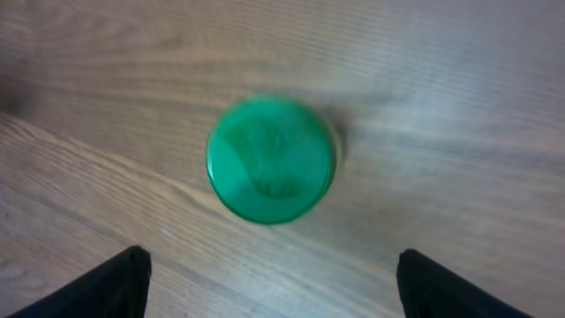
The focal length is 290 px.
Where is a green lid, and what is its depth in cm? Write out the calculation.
Location: (269, 151)
Edges: (225, 204), (315, 114)
Size in the image = √((315 - 225)² + (204 - 114)²) = 127 px
Physical size ≈ 6.4 cm
Distance = focal length × physical size / size in the image = 290 × 6.4 / 127 = 14.6 cm
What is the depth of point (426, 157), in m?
0.200
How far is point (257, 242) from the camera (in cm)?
23.8
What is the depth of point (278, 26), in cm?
22.1
